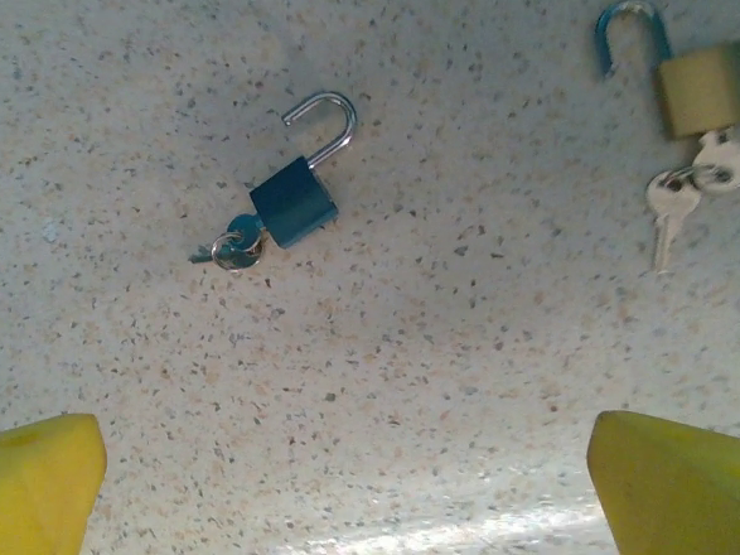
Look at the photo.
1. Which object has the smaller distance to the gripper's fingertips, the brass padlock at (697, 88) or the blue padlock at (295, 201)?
the blue padlock
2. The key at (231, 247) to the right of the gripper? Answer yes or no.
no
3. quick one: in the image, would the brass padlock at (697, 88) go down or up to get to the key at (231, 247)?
down
